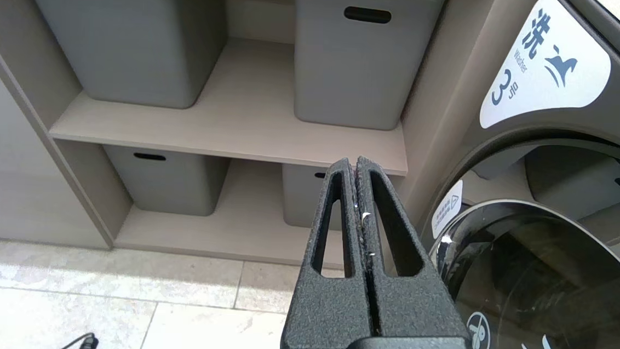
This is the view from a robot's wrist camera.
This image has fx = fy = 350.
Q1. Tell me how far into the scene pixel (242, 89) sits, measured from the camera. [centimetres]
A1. Somewhere near 84.8 centimetres.

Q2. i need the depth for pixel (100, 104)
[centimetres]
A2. 76.7 centimetres, roughly.

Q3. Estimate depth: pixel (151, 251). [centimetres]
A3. Depth: 103.0 centimetres.

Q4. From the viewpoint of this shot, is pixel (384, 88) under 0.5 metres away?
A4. no

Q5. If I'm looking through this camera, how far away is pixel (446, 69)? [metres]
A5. 0.555 metres from the camera.

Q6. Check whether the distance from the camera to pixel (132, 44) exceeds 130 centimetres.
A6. no

